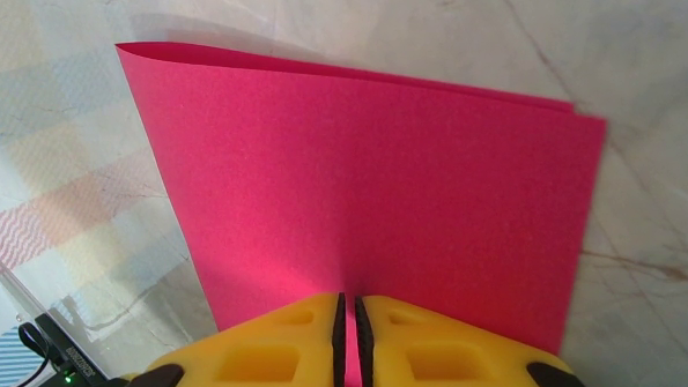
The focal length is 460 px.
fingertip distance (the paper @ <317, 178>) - 3.2 cm.
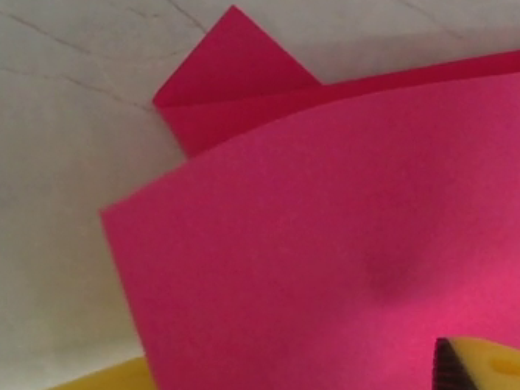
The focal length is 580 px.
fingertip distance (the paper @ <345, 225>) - 2.4 cm.
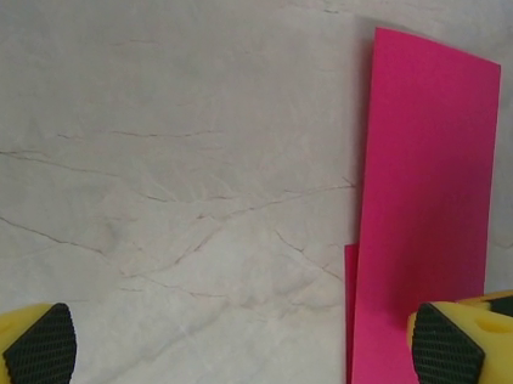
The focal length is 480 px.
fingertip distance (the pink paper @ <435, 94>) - 19.6 cm.
